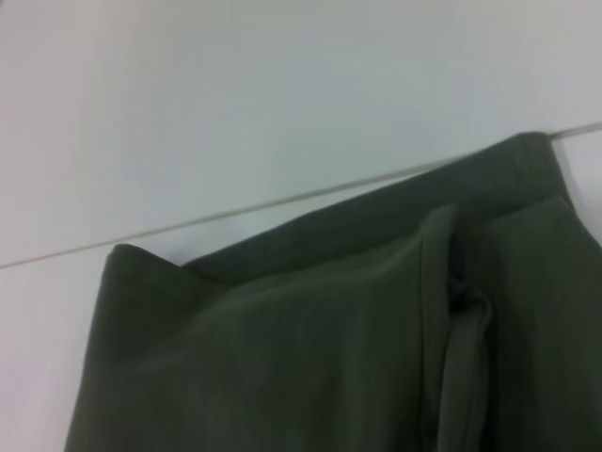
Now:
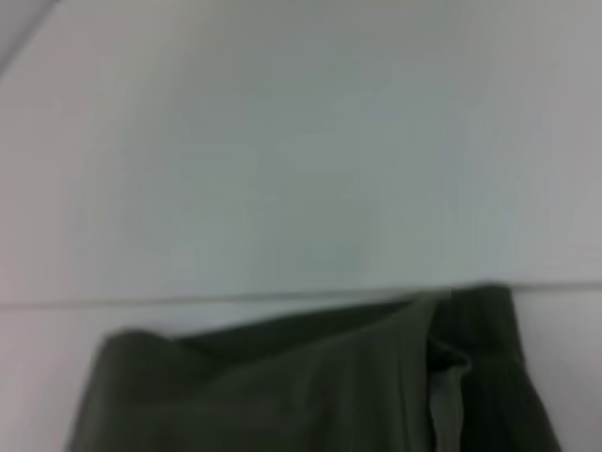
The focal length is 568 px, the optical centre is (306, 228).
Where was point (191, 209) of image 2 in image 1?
[187, 127]
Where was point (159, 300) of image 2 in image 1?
[167, 222]
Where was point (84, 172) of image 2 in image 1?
[77, 114]
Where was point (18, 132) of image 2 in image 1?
[9, 90]
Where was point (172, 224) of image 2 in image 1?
[171, 146]
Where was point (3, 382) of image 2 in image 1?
[25, 328]
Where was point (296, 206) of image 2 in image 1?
[295, 101]
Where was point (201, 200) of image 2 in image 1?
[197, 116]
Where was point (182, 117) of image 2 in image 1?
[166, 38]
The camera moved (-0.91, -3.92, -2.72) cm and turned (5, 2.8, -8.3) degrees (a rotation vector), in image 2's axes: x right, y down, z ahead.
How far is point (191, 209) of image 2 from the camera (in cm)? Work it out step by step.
Match in image 1: (187, 127)
Lens distortion: small
With the camera's turn undone = (187, 127) rotated by (-5, -2.8, 8.3) degrees = (172, 158)
Disparity in y = 158 - 209 = -51 px
Pixels from centre = 158 - 228 = -70 px
Depth = (focal length × move down - pixels from centre × move ahead) / disparity = (568 × (-3.92) - (-70) × (-2.72)) / (-51) = (-2226.56 - 190.4) / (-51) = -2416.96 / (-51) = 47.4 cm
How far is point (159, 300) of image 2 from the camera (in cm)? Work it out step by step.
Match in image 1: (167, 222)
Lens distortion: small
With the camera's turn undone = (167, 222) rotated by (-5, -2.8, 8.3) degrees = (136, 249)
Disparity in y = 249 - 300 = -51 px
Pixels from centre = 249 - 228 = 21 px
Depth = (focal length × move down - pixels from centre × move ahead) / disparity = (568 × (-3.92) - 21 × (-2.72)) / (-51) = (-2226.56 - (-57.12)) / (-51) = -2169.44 / (-51) = 42.5 cm
